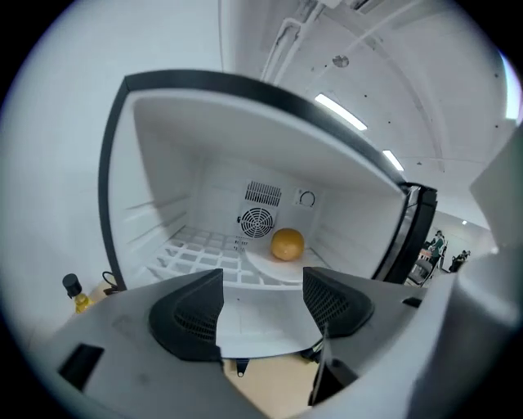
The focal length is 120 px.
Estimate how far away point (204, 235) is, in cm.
25.8
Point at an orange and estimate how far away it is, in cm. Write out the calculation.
Pixel: (286, 245)
Opposite edges: (271, 245), (304, 245)
Span in pixels = 304 − 271 = 33 px
Actual span ≈ 6.4 cm
Depth = focal length × actual span ÷ span in pixels = 120 × 6.4 ÷ 33 = 23.3 cm
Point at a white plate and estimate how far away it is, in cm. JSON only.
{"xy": [270, 268], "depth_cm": 20.8}
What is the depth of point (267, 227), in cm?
30.5
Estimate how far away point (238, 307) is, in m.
0.288
